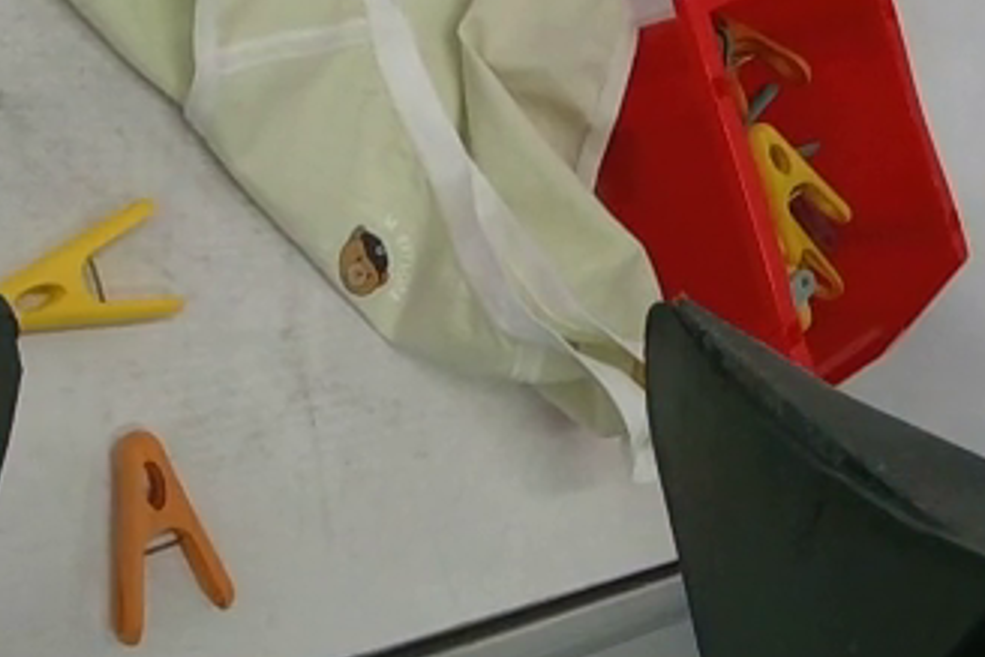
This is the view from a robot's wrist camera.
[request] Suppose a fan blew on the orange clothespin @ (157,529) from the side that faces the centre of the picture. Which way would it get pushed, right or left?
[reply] left
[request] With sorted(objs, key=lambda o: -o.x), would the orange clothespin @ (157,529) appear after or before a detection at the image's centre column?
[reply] after
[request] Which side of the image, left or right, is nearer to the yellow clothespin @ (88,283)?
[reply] left
